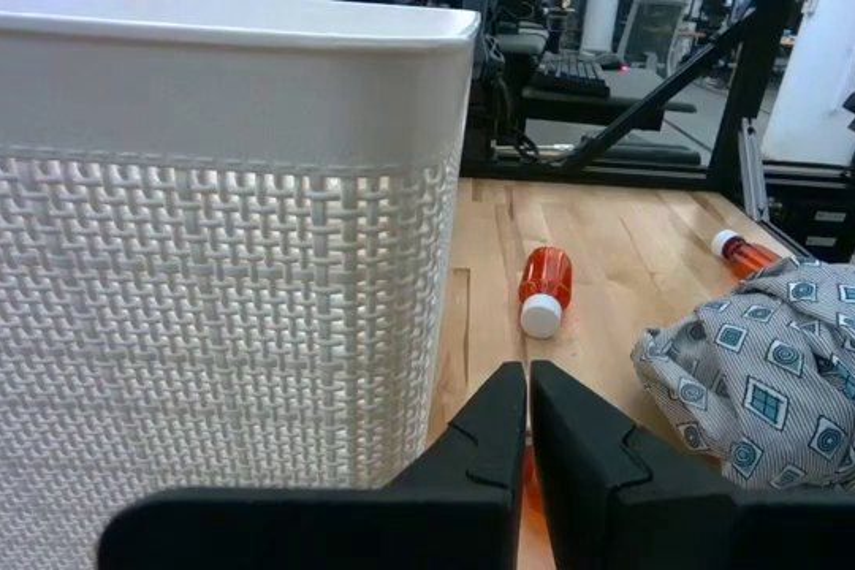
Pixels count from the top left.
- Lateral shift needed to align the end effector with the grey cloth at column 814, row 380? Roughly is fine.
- 6 inches right
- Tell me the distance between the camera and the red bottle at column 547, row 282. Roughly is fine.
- 16 inches
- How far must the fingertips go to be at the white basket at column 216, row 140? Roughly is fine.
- 3 inches
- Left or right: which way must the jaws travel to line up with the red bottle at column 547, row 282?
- right
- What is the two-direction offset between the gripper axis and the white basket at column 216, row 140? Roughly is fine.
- 3 inches left, 2 inches up
